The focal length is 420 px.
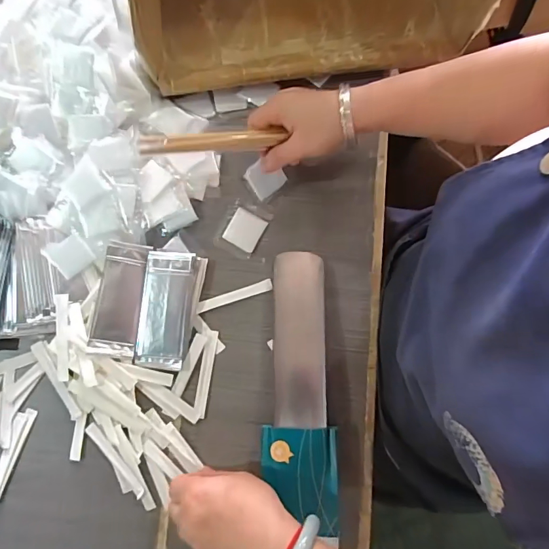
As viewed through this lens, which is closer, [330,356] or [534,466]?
[534,466]

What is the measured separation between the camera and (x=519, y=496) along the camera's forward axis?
0.231 metres

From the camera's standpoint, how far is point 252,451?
43.6 cm

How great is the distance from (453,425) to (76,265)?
39.2 cm

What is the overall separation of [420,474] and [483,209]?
0.296m

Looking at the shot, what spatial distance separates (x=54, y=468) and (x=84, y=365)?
0.109 meters

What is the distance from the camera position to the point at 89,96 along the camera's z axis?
0.458 meters

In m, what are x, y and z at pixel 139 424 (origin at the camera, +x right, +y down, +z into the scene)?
(-0.140, 0.156, 0.435)

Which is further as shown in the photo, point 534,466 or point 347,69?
point 347,69

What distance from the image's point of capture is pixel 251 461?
43.5 cm

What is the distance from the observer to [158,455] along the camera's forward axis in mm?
432

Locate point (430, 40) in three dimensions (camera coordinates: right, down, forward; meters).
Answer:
(0.179, -0.267, 0.479)

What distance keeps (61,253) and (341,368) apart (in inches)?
12.86

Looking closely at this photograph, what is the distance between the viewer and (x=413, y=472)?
1.440 feet

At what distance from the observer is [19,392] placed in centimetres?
44.3

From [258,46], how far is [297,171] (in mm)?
161

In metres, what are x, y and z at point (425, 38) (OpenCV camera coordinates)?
(0.175, -0.272, 0.484)

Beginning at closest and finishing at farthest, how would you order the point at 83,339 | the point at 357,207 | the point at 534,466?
the point at 534,466
the point at 83,339
the point at 357,207

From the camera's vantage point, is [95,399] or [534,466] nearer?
[534,466]

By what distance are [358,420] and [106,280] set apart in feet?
0.998

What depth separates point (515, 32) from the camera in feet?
1.881

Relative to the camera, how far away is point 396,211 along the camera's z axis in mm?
524

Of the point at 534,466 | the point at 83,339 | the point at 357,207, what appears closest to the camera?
the point at 534,466
